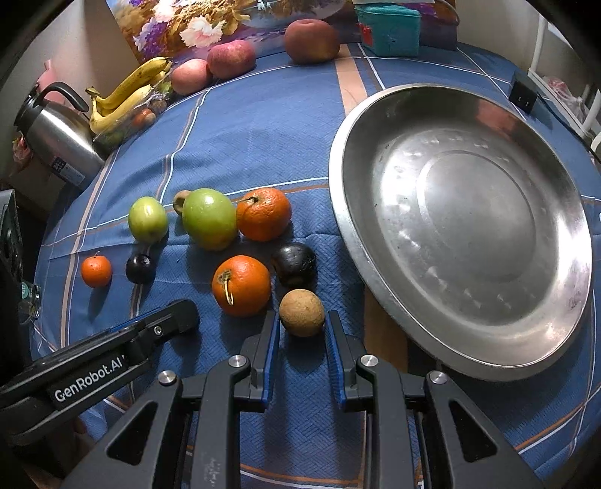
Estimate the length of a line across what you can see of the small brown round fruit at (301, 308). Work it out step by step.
Physical size ≈ 2.6 cm
Opposite edges: (301, 289), (301, 337)
Size in pixels = 337 - 289 = 48 px
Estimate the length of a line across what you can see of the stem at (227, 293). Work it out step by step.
Physical size ≈ 1.6 cm
Opposite edges: (225, 276), (230, 305)
Size in pixels = sqrt((230 - 225)^2 + (305 - 276)^2) = 29 px
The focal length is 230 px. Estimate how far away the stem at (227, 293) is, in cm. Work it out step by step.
Depth = focal length * physical size / size in pixels = 230 * 1.6 / 29 = 12.7 cm
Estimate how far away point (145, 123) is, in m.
0.271
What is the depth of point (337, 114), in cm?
17.5
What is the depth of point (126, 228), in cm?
20.4
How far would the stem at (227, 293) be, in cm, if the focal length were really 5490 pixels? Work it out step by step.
Depth = focal length * physical size / size in pixels = 5490 * 1.6 / 29 = 302.9 cm
